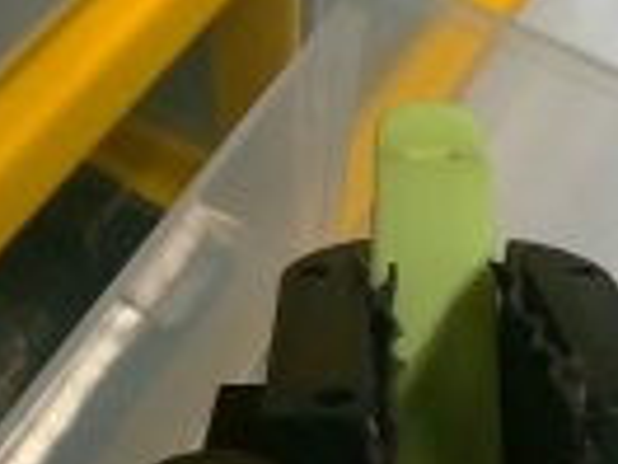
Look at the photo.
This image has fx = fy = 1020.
(1) Which of pixel x=2, y=138 and pixel x=470, y=428 is at the front, depth-wise? Tell me briefly.
Solution: From the camera's viewpoint, the closer of pixel x=2, y=138 and pixel x=470, y=428 is pixel x=470, y=428.
(2) Could you figure out which of pixel x=592, y=105 and pixel x=437, y=161 is farther away? Tell me briefly.
Solution: Comparing pixel x=437, y=161 and pixel x=592, y=105, the more distant object is pixel x=592, y=105.
(3) the depth at the light green strip at x=442, y=367? Tell me briefly.
Solution: The estimated depth of the light green strip at x=442, y=367 from the camera is 89mm.
(4) How far back from the lens is pixel x=175, y=30? Tell me briefly.
Solution: The distance from the camera to pixel x=175, y=30 is 126mm.
